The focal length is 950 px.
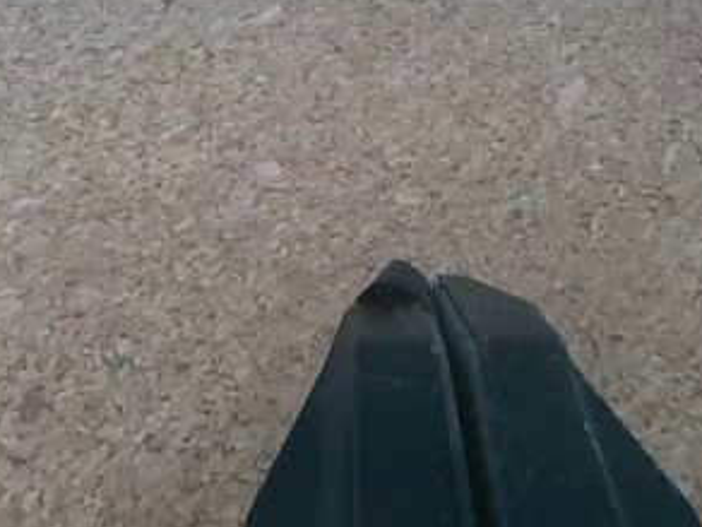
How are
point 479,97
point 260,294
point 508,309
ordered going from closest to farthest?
point 508,309 < point 260,294 < point 479,97

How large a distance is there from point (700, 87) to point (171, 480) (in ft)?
0.313

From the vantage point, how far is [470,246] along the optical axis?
0.387 ft

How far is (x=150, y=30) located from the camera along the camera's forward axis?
0.481ft

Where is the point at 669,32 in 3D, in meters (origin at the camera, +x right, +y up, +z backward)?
(0.051, 0.037, -0.148)

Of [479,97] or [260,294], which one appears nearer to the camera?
[260,294]

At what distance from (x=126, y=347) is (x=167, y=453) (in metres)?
0.015

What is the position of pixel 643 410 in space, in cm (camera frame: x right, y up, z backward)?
(3.2, -1.6, -10.3)

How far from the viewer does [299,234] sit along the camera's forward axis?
0.389 ft

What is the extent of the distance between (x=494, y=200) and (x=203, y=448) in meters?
0.050

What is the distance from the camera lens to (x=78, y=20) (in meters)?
0.148

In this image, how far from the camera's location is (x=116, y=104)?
0.134 m

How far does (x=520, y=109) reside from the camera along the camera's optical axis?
0.444ft

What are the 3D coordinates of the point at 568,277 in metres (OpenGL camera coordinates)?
(0.027, -0.002, -0.115)

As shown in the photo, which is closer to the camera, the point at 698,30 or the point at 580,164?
the point at 580,164

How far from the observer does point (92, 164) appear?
0.127 m

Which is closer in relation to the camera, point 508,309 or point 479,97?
point 508,309

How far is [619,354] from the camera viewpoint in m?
0.108

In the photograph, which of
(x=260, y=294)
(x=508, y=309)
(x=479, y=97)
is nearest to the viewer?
(x=508, y=309)

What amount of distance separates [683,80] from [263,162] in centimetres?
6.5

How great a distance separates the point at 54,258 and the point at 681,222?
7.9cm

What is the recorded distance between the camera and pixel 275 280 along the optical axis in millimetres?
114

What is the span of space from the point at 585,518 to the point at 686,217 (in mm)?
68
